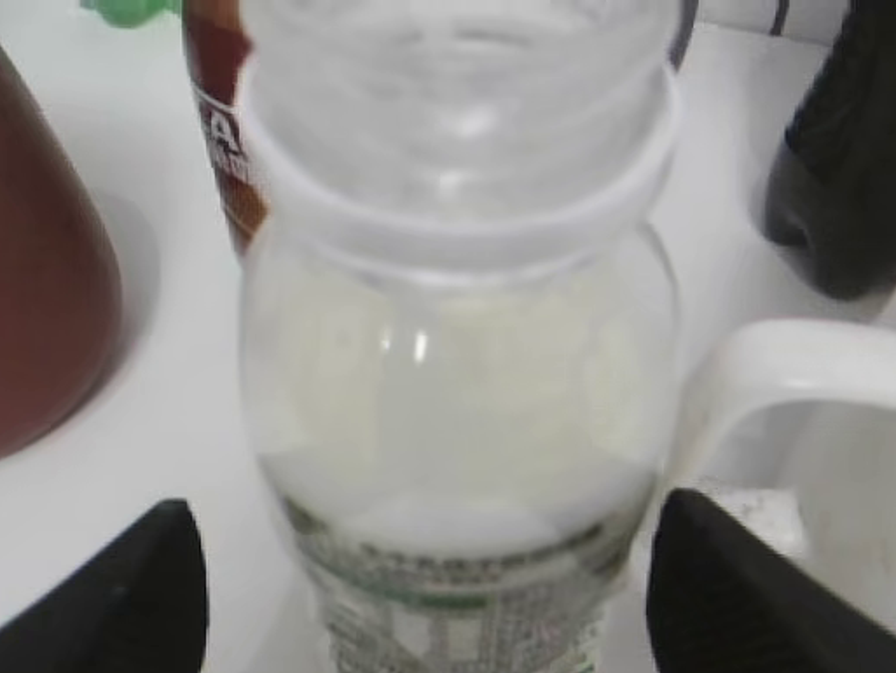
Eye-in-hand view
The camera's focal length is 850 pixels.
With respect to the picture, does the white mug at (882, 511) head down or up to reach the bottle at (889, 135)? Up
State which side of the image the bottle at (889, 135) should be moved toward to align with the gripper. Left
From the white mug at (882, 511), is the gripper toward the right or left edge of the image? Left
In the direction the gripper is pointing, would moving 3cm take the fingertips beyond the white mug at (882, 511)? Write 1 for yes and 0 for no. 1
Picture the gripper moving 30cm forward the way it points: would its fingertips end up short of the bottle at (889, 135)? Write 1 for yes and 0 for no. 0
